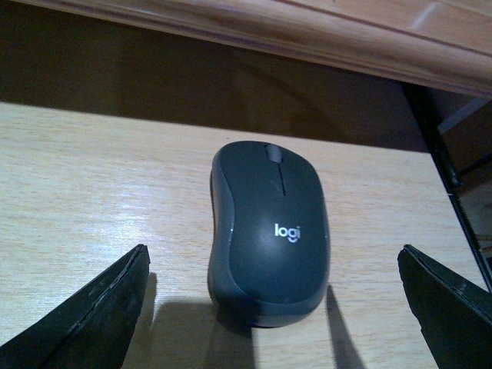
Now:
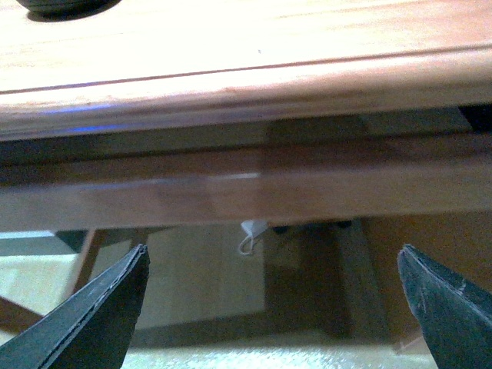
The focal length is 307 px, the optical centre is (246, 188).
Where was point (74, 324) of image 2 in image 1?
on the gripper
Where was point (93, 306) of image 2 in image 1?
on the gripper
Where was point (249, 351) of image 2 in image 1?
hidden
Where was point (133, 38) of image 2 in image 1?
out of view
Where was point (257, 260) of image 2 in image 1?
hidden
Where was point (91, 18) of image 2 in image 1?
out of view
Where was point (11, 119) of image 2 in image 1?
out of view
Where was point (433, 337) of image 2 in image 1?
on the gripper
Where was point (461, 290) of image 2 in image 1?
on the gripper
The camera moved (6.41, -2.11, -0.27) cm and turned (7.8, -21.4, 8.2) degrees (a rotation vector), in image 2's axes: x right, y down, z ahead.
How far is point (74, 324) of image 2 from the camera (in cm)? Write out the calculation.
In image 1: it moves with the camera, so can't triangulate
Depth ≈ 6.6 cm
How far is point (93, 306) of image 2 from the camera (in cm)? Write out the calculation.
In image 1: it moves with the camera, so can't triangulate
Depth ≈ 7.1 cm
